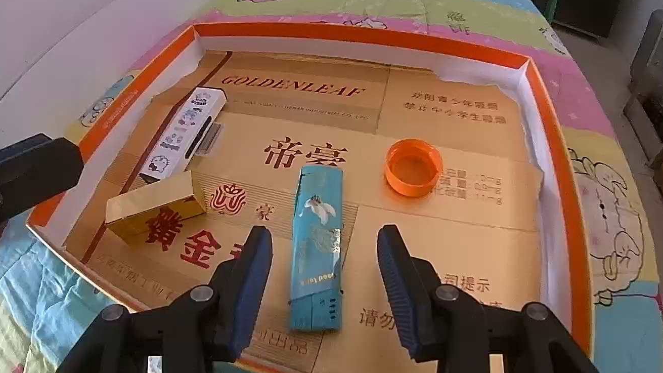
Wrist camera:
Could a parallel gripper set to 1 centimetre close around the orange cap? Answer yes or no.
No.

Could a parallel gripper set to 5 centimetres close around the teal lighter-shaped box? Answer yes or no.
Yes.

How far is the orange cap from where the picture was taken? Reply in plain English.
Depth: 16.6 centimetres.

